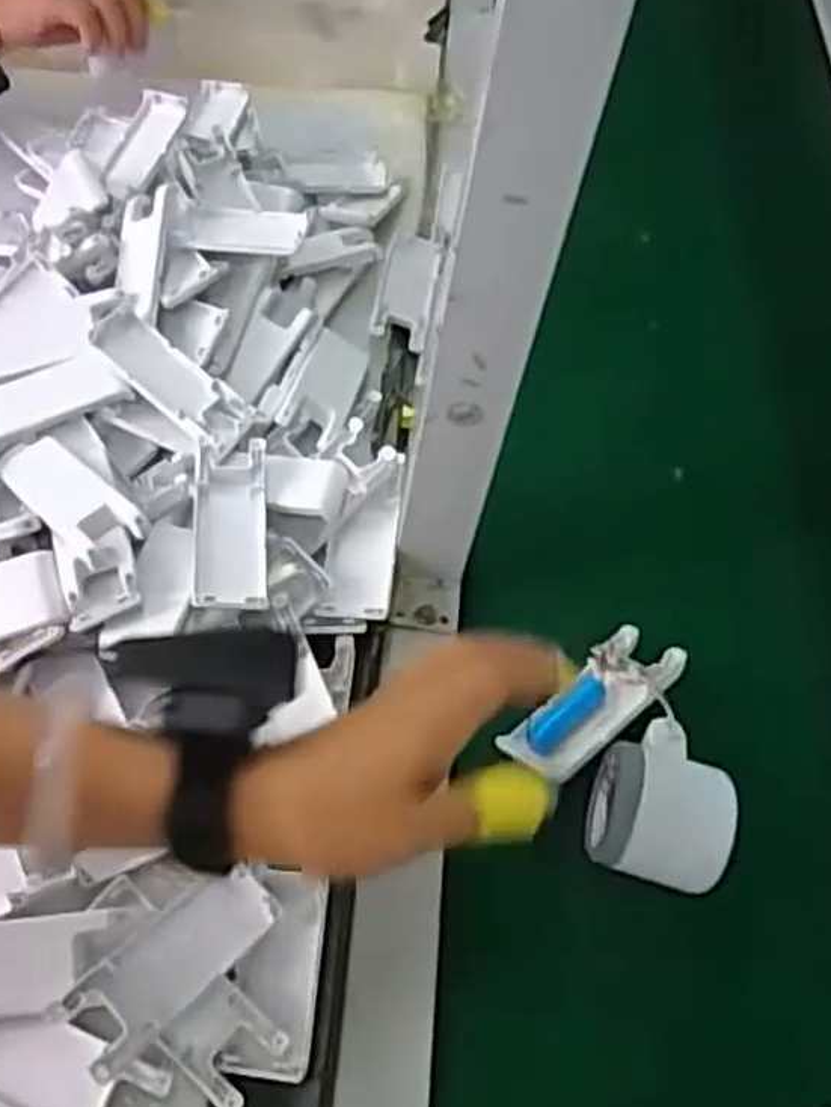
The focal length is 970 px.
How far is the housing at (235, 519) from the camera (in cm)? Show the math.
Endpoints: (236, 453), (235, 614)
Real span ≈ 9.0 cm
Apparent span = √((236 - 235)² + (614 - 453)²) = 161 px
Depth = focal length · real span / apparent span = 970 · 9.0 / 161 = 54.2 cm
